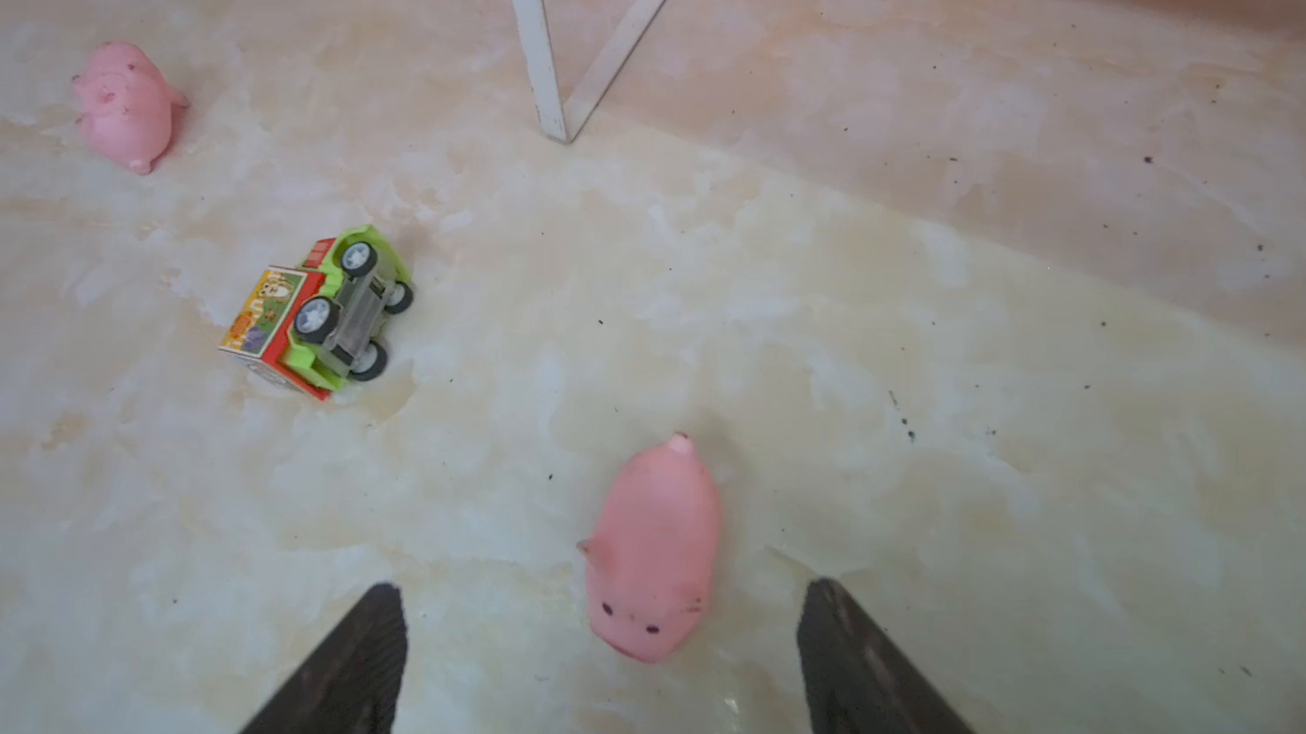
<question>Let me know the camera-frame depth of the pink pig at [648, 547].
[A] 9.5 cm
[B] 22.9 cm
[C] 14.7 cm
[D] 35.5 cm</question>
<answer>C</answer>
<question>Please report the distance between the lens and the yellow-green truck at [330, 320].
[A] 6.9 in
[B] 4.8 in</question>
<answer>A</answer>
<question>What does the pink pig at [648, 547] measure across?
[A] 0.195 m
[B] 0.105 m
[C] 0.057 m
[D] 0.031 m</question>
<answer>D</answer>
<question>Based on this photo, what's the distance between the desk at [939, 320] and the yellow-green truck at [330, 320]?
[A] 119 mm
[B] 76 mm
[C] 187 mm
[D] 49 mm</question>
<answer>C</answer>
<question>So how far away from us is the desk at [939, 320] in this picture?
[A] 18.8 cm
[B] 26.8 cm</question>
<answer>A</answer>
